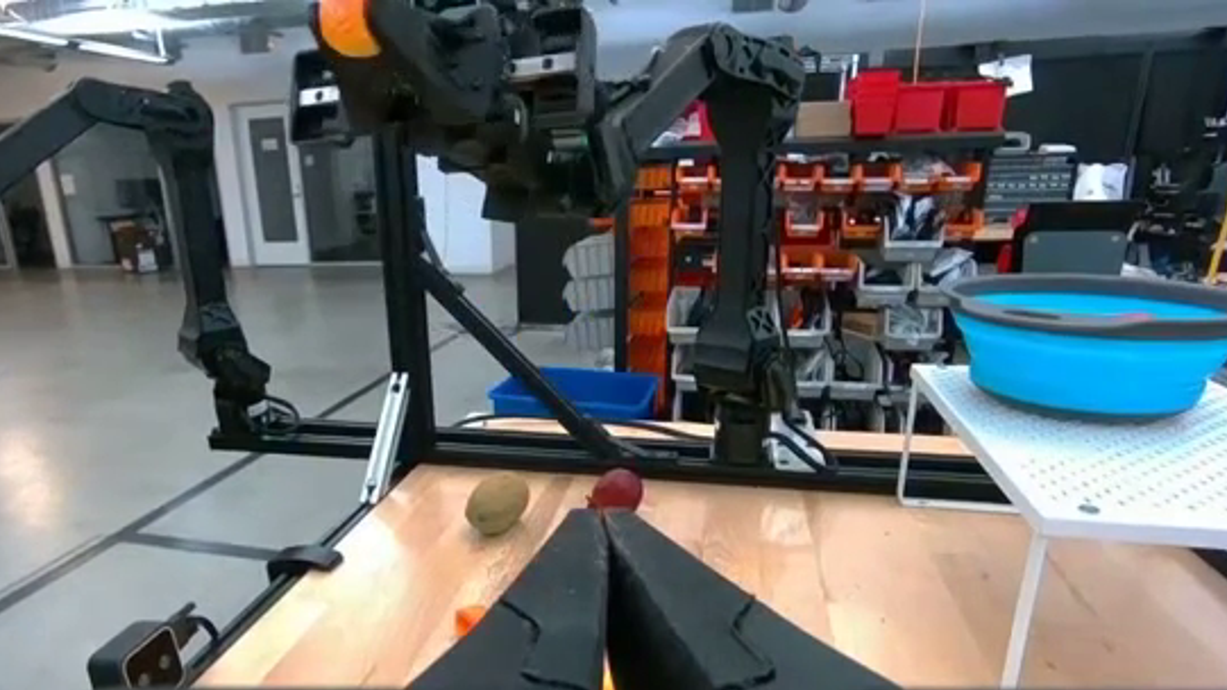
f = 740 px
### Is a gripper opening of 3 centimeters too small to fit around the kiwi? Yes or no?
yes

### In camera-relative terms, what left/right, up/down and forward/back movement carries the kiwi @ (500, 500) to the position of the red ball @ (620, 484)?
right by 11.2 centimeters, then up by 1.3 centimeters, then forward by 1.5 centimeters

